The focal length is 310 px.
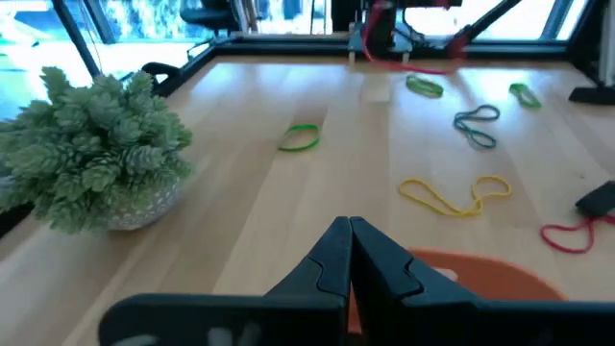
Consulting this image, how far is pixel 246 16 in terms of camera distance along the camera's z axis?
7.994 ft

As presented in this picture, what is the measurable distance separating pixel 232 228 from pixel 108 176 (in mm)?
118

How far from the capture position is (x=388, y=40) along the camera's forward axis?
617 mm

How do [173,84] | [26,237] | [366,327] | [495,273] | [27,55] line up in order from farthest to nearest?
[27,55] > [173,84] > [26,237] > [495,273] > [366,327]

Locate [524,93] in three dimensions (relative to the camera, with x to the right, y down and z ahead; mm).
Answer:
(339, -131, 489)

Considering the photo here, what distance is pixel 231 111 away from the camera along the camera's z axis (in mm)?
493

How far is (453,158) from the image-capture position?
1.226 feet

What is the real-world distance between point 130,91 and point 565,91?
60.6 cm

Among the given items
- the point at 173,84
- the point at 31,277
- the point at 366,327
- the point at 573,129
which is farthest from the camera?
the point at 173,84

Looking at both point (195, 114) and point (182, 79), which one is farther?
point (182, 79)

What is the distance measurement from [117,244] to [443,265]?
0.286 metres

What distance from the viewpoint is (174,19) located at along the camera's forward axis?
320.1 cm

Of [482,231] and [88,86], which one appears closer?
[88,86]

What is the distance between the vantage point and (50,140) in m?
0.219

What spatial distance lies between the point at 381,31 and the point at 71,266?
1.982ft

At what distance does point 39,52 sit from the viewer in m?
3.251

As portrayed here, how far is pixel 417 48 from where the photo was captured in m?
0.620

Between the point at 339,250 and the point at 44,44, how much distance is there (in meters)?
4.556

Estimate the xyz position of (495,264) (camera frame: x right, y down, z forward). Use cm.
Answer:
(10.4, 5.0, 17.3)

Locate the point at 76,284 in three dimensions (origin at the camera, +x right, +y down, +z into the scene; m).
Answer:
(-0.201, 0.093, 0.264)

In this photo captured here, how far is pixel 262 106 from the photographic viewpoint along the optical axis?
1.640ft

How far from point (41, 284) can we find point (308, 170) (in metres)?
0.271

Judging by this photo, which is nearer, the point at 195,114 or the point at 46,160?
the point at 46,160
